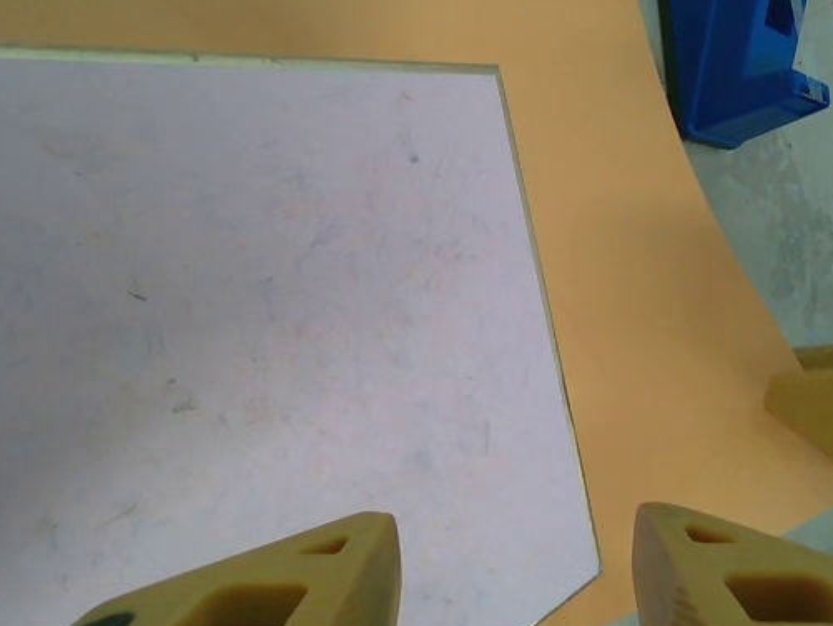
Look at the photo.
Query: Which side of centre would the box at pixel <724, 44> appear on in a copy of this photo wrongly mirrored left-to-right twice, right or left?
[A] right [B] left
Result: A
Query: Taking x to grow rightward, would the offset dx = x_object - x_centre for the box at pixel <724, 44> be negative or positive?
[A] negative [B] positive
Result: B
